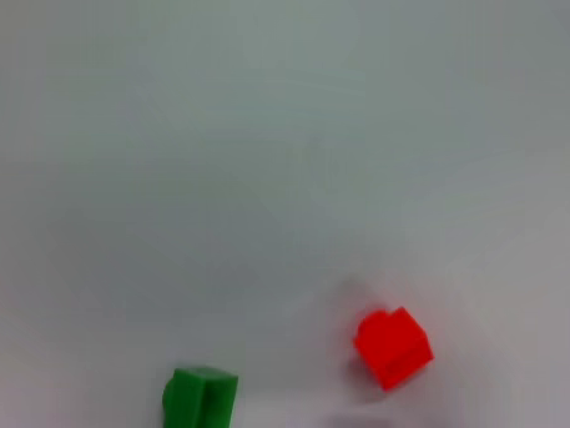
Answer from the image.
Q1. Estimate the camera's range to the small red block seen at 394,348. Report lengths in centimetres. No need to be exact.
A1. The distance from the camera to the small red block seen at 394,348 is 18 cm.

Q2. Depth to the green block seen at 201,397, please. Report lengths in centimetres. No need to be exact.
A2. Seen from the camera, the green block seen at 201,397 lies at a depth of 18 cm.

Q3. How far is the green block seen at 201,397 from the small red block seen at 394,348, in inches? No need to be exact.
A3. The 3D distance between the green block seen at 201,397 and the small red block seen at 394,348 comes to 2 in.

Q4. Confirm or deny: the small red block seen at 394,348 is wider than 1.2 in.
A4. Nope

